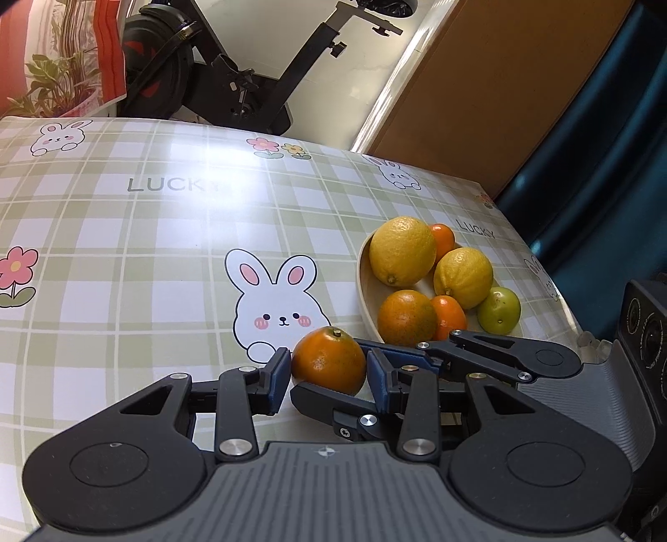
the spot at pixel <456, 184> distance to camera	545 millimetres
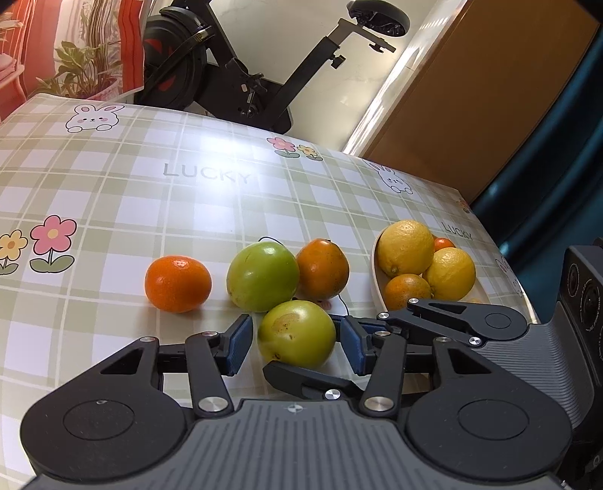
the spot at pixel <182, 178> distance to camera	243 millimetres
